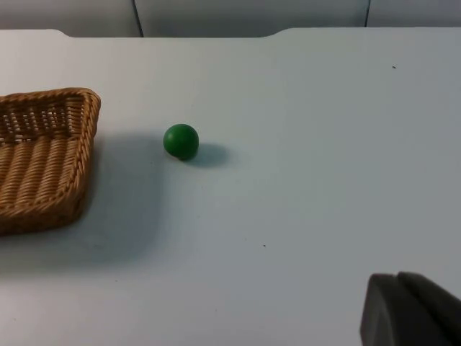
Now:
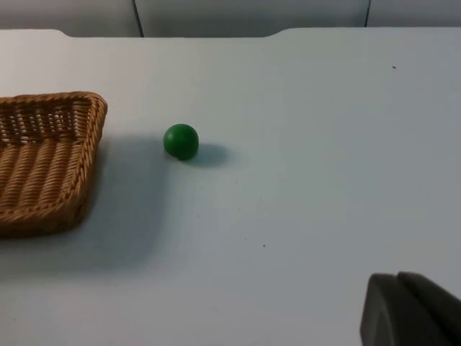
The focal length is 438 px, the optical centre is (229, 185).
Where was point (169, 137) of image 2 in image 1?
[169, 137]
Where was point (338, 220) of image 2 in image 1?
[338, 219]
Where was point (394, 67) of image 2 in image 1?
[394, 67]
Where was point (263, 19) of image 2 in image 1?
[263, 19]
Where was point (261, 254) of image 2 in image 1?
[260, 253]
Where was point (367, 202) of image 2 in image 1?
[367, 202]
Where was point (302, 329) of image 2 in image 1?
[302, 329]
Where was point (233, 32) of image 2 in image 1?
[233, 32]
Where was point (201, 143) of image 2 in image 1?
[201, 142]
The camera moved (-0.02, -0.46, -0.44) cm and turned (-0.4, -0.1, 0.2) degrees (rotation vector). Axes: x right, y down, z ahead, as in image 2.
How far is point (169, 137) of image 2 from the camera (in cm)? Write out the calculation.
Same point in image 1: (169, 137)
Lens distortion: small
Corrected for the turn = (169, 137) rotated by (0.4, 0.1, -0.2) degrees = (170, 134)
Disparity in y = 134 − 137 = -3 px, too small to triangulate
Depth ≈ 53.5 cm
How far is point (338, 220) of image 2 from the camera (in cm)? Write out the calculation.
Same point in image 1: (338, 219)
Lens distortion: small
Corrected for the turn = (338, 219) rotated by (0.4, 0.1, -0.2) degrees = (339, 216)
Disparity in y = 216 − 220 = -4 px, too small to triangulate
Depth ≈ 47.7 cm
